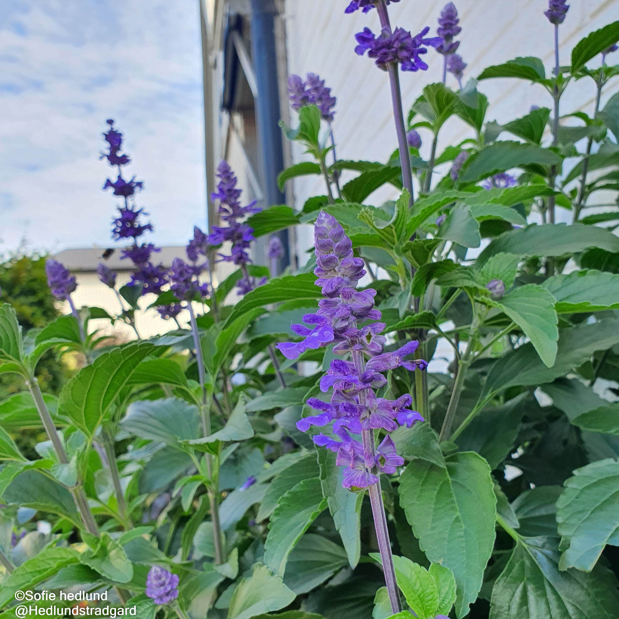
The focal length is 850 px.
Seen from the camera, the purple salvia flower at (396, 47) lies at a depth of 42.9 centimeters.
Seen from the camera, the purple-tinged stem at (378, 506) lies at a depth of 31.8 centimeters.
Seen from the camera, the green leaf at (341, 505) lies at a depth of 37.0 centimeters.
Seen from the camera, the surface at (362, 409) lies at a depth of 31.2 centimeters.
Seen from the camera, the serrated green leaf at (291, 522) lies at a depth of 39.0 centimeters.
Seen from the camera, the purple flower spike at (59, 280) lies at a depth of 59.0 centimeters.
